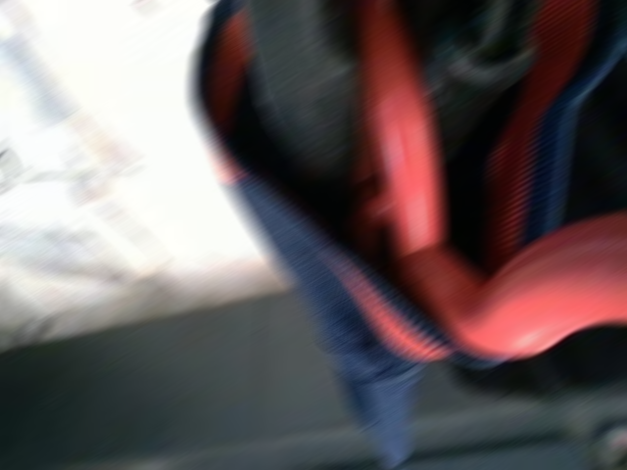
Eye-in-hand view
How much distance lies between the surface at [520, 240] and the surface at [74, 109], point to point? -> 98.9 centimeters
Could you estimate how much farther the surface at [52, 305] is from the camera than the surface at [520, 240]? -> 120.0 centimeters
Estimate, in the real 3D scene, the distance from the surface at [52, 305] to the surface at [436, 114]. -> 150.7 centimeters
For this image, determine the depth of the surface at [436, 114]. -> 5.9 centimeters
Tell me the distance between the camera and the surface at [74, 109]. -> 83.2 centimeters
